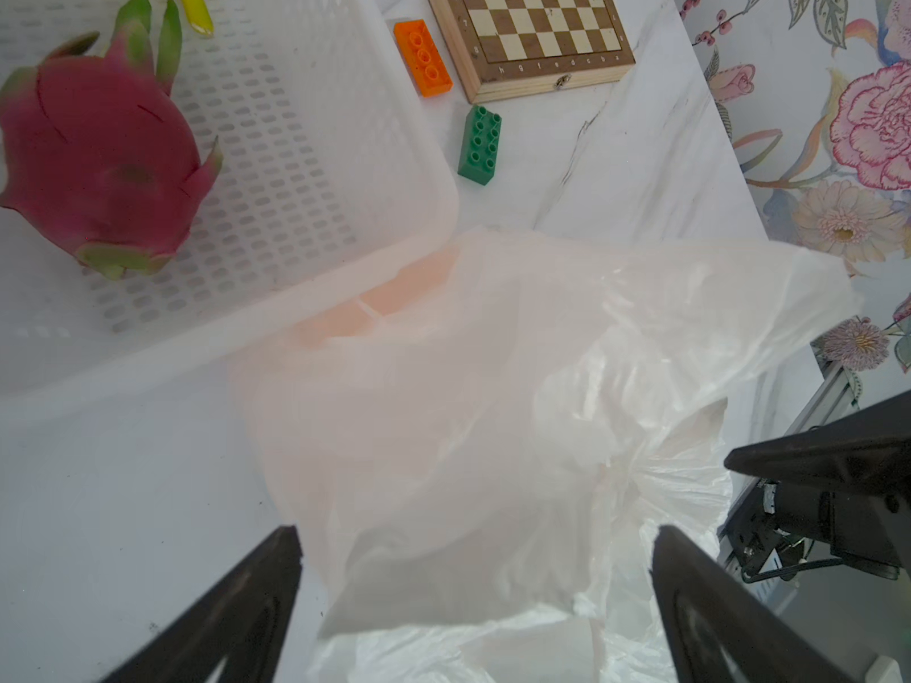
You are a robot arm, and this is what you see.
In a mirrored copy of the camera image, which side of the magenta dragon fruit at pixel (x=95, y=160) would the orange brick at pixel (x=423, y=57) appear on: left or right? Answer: Left.
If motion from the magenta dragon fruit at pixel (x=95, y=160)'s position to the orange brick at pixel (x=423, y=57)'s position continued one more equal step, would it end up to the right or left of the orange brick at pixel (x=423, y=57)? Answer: Right.
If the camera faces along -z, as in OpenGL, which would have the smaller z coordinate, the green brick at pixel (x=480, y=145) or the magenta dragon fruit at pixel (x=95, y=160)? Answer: The green brick.
